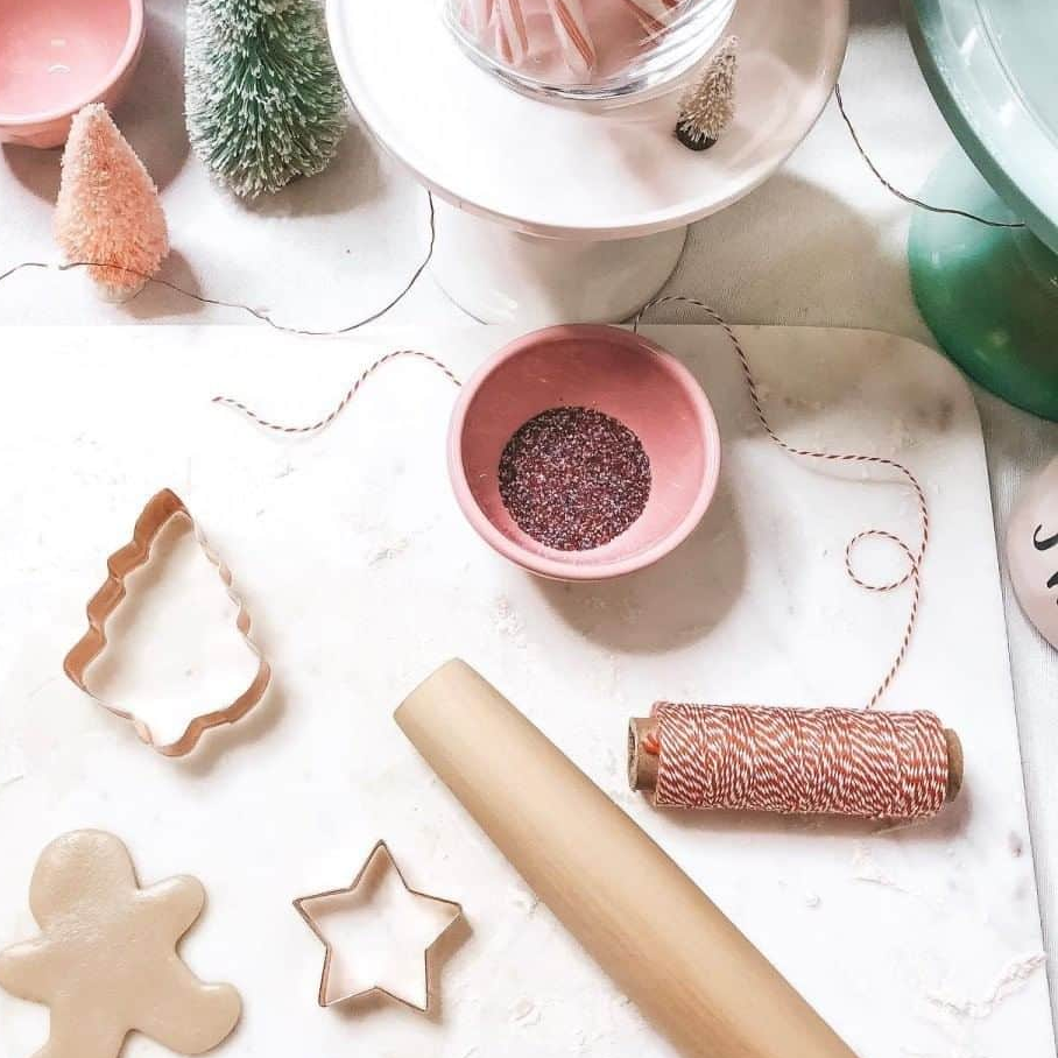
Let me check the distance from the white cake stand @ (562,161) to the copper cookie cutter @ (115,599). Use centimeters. 23.9 centimeters
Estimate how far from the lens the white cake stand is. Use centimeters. 68.3 centimeters
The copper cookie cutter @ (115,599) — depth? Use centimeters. 76.5 centimeters
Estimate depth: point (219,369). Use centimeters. 79.7 centimeters
